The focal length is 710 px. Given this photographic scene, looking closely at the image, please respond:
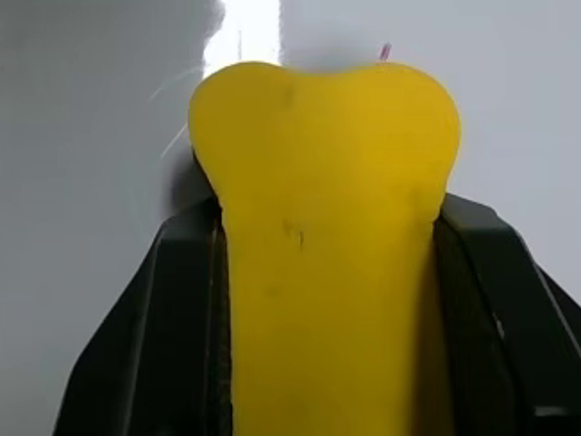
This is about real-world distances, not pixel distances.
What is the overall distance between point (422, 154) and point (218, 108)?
1.07 inches

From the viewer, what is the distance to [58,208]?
0.104 metres

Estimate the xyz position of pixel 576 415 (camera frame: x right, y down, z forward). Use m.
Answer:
(0.025, 0.017, 0.064)

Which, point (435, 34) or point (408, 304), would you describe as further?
point (435, 34)

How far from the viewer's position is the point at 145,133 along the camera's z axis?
4.27 inches

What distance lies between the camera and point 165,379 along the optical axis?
0.212ft

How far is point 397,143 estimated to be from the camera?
9.3 cm

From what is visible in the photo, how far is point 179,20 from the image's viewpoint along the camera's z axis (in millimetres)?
112

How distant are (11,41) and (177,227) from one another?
4.5 cm

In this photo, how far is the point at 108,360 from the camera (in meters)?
0.069

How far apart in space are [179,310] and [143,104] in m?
0.047

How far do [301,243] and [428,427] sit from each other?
0.025 meters

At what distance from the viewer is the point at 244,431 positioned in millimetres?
79

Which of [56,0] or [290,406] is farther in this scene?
[56,0]

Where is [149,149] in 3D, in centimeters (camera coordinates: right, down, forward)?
(-2.2, -1.1, 10.8)

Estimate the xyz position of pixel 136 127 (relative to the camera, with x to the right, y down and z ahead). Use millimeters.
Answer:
(-24, -14, 108)

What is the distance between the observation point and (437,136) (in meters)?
0.094

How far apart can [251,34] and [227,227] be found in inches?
1.65

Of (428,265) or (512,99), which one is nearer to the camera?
(428,265)

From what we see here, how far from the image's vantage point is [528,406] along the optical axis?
0.065 metres
